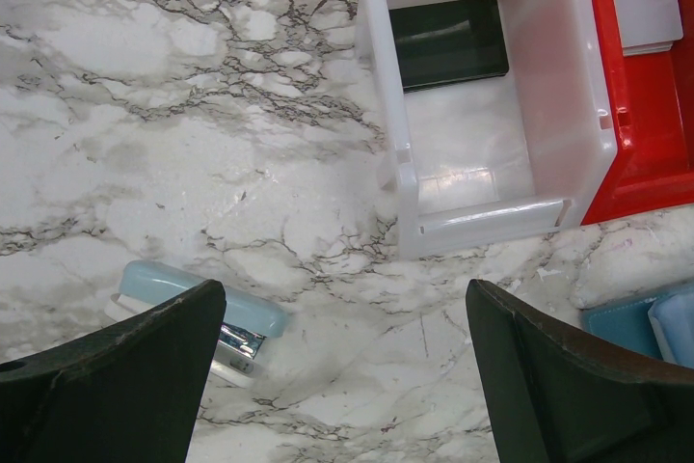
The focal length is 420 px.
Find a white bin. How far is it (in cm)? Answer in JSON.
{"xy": [500, 154], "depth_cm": 29.5}
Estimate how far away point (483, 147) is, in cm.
29.4
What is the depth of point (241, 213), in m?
0.282
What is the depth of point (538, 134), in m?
0.280
